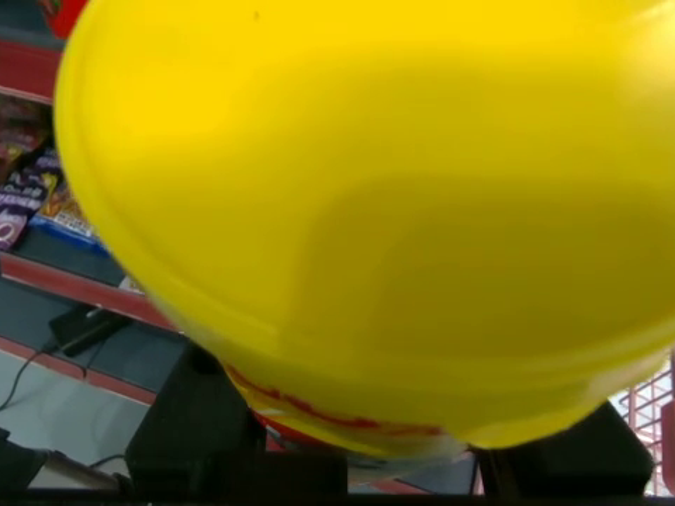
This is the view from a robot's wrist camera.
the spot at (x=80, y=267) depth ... 28.1 inches.
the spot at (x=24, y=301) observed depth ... 45.1 inches.
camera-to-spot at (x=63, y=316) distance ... 42.2 inches.
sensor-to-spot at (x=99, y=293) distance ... 28.0 inches.
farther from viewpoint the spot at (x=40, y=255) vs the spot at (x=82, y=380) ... The spot at (x=82, y=380).
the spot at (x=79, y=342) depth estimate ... 41.1 inches.
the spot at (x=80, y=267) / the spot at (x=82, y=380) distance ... 18.8 inches.
